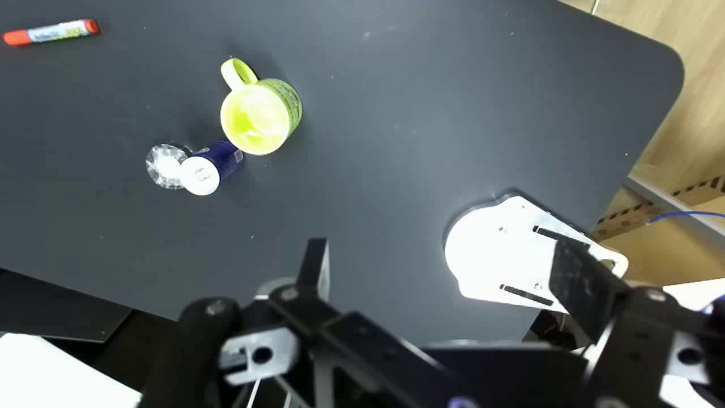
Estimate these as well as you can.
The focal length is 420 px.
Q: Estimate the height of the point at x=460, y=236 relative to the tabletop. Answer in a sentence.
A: The point at x=460, y=236 is 0.8 inches above the tabletop.
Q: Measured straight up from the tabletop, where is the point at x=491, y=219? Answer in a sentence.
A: Measured up from the tabletop, the point at x=491, y=219 is at 0.8 inches.
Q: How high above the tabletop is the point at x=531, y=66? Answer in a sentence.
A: Measured up from the tabletop, the point at x=531, y=66 is at 0.0 inches.
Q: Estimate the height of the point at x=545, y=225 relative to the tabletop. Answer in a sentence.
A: Relative to the tabletop, the height of the point at x=545, y=225 is 0.8 inches.
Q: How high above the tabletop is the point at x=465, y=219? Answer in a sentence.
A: Relative to the tabletop, the height of the point at x=465, y=219 is 0.8 inches.
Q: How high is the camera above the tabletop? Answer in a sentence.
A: The lens's height over the tabletop is 23.8 inches.
